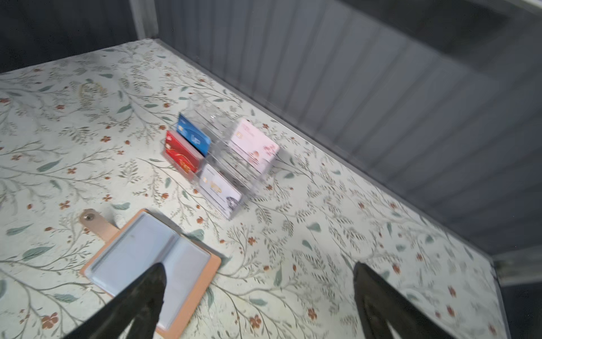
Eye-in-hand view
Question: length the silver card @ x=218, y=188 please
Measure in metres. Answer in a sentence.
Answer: The span of the silver card @ x=218, y=188 along its longest direction is 0.09 m.

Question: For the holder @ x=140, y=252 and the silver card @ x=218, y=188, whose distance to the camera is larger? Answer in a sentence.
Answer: Seen from the camera, of the holder @ x=140, y=252 and the silver card @ x=218, y=188 the further one is the silver card.

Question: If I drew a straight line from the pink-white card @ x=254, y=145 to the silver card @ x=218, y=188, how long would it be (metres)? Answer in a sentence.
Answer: Taking depth into account, the pink-white card @ x=254, y=145 and the silver card @ x=218, y=188 are 0.10 m apart.

